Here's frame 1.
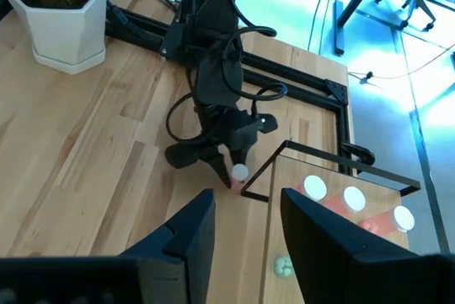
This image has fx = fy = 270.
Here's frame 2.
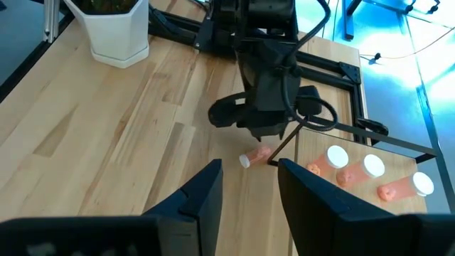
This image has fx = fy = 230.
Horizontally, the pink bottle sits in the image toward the right.
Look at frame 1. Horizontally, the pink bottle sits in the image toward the right.
